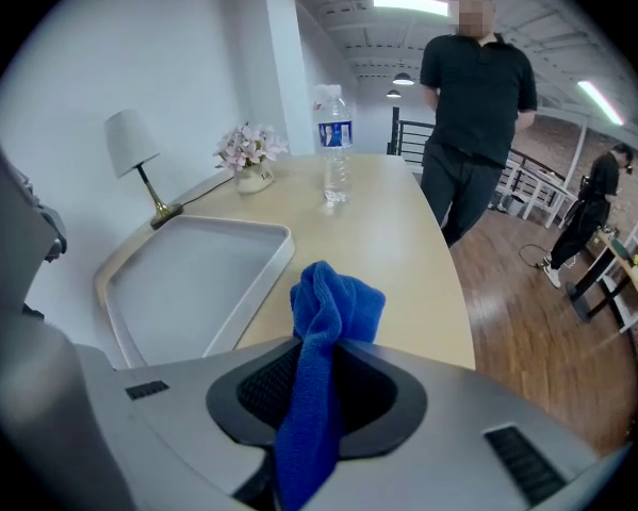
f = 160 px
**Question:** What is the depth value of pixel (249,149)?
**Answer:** Approximately 34.7 centimeters

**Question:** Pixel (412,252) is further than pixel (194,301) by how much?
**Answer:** Approximately 3.7 centimeters

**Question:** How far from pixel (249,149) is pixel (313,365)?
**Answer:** Approximately 45.9 centimeters

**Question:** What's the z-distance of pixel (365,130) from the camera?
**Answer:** Approximately 403.5 centimeters

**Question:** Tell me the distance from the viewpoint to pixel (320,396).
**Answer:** Approximately 7.8 centimeters

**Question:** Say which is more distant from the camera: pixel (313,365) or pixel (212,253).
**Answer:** Pixel (212,253)

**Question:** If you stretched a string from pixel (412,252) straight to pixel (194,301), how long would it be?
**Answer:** Approximately 30.4 centimeters

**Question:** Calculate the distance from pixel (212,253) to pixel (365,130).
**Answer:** Approximately 558.2 centimeters

